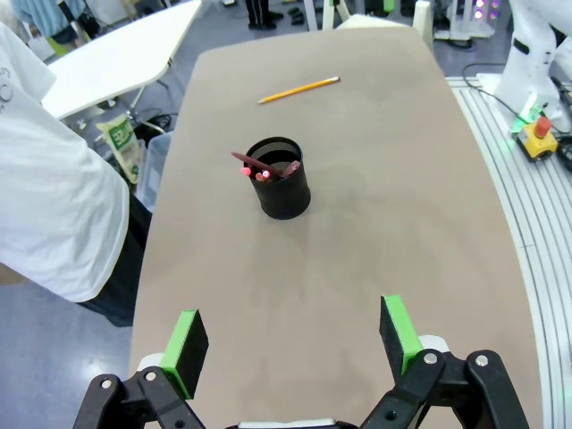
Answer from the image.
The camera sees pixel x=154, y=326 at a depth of 45.7 cm.
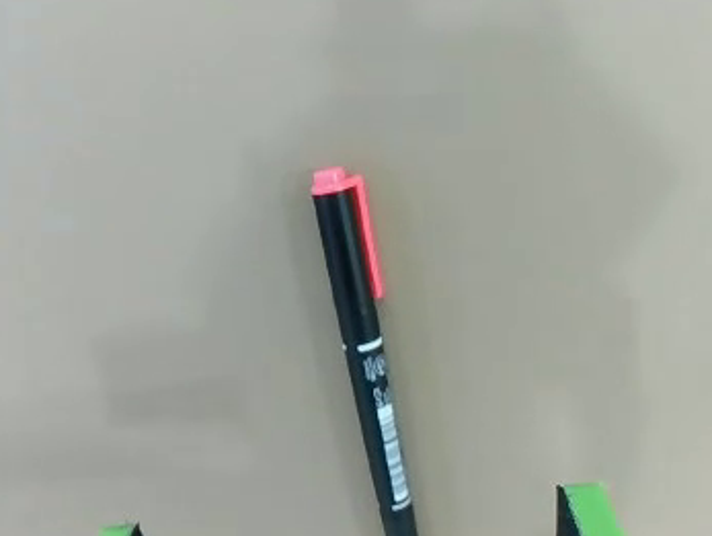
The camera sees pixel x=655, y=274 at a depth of 20.2 cm.
